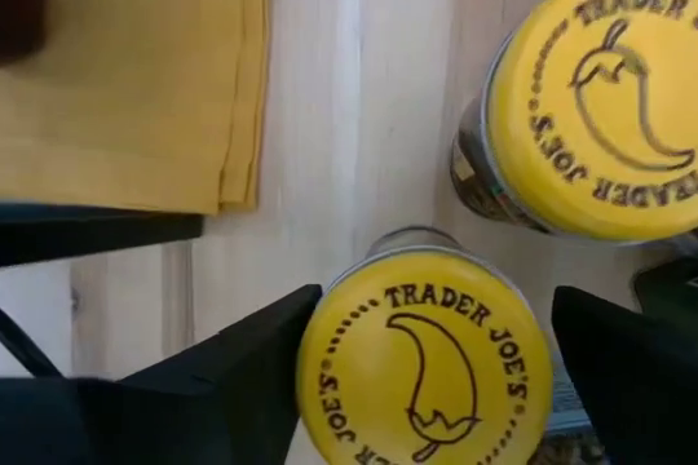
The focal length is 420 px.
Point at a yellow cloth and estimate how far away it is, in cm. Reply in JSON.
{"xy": [119, 120], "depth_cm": 17.6}
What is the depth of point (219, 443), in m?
0.059
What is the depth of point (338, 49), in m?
0.178
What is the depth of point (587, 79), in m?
0.072
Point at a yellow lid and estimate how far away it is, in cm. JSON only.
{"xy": [423, 382], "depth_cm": 7.6}
